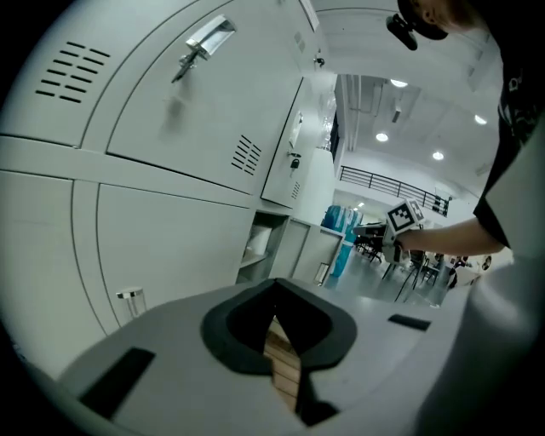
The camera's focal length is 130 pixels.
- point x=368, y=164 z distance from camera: 196.2 inches
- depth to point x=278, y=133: 11.5 inches
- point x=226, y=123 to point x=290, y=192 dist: 12.3 inches
